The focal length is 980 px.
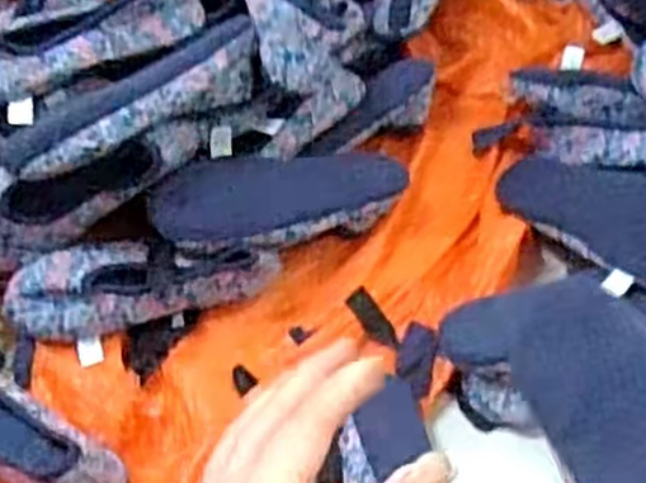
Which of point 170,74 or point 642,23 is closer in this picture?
point 170,74

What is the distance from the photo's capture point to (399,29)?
3.582ft

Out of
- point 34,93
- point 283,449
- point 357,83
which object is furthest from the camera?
point 357,83

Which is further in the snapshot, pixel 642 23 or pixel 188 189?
pixel 642 23

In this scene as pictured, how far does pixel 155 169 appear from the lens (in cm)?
90.9

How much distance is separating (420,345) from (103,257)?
1.038 ft

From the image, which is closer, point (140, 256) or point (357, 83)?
point (140, 256)

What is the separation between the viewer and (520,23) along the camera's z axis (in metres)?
1.146

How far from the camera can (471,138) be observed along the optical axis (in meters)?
1.092

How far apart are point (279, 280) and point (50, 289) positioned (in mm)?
230

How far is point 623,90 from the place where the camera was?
0.989 metres

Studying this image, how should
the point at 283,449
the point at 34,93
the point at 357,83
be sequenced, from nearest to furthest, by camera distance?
the point at 283,449 → the point at 34,93 → the point at 357,83

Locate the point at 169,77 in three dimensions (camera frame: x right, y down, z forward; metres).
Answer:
(-0.144, -0.154, 0.917)

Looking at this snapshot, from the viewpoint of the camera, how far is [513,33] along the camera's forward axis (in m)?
1.146

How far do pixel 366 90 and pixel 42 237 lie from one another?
38.1cm

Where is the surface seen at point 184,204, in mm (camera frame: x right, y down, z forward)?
(-132, -35, 930)

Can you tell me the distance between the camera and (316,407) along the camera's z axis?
0.329 metres

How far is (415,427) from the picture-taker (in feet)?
2.832

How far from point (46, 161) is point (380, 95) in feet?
1.262

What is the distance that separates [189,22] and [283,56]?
0.100 metres

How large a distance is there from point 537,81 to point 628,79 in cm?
9.6

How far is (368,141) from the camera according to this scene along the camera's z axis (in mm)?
1077

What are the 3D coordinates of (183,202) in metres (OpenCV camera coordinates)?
(-0.133, -0.037, 0.931)
